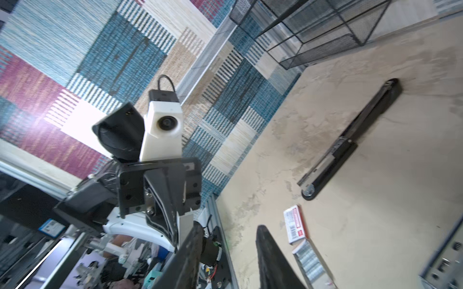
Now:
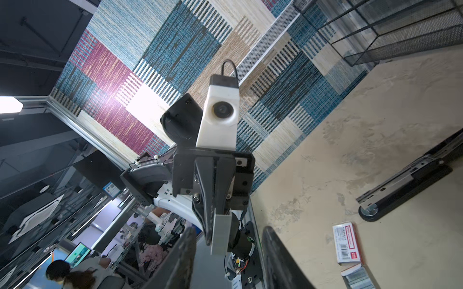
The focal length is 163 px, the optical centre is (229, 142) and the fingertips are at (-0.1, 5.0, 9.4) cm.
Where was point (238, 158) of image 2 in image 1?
[185, 163]
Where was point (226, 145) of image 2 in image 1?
[173, 154]
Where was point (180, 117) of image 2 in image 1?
[119, 128]
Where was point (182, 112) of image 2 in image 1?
[123, 123]
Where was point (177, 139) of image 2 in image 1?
[115, 151]
